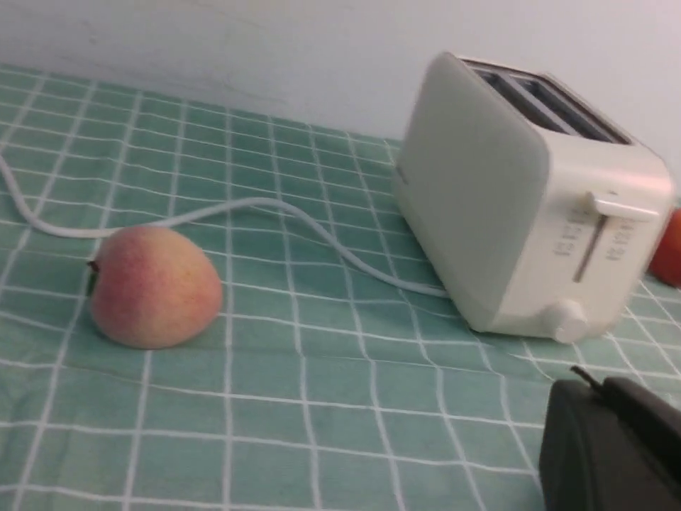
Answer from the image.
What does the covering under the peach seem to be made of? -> Woven fabric
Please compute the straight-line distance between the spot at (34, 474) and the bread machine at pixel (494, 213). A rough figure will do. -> 328 mm
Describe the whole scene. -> A peach and a toaster sit on a cloth with a grid of pale lines, with the toaster's cord running across it behind the peach. Part of a red object shows behind the toaster at the right edge, and a dark gripper part is in the lower right corner. A plain pale wall is in the background.
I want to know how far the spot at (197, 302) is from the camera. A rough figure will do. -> 373 mm
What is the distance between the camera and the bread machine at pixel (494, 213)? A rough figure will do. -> 460 mm
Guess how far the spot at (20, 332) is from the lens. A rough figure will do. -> 360 mm
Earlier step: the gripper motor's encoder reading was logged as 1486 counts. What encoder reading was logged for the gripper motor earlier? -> The logged encoder reading was 1486 counts.
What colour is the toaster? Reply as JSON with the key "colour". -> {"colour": "white"}
